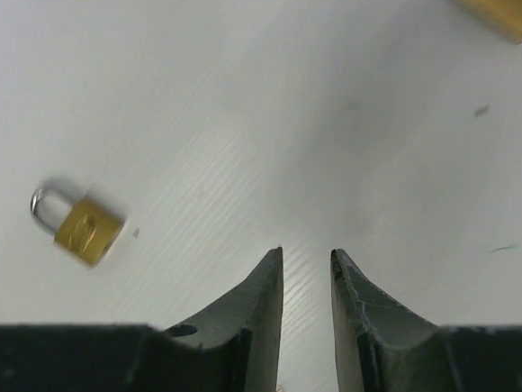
[INFO] true width of the brass padlock: 3.6 cm
[INFO] object length the brass padlock: 6.3 cm
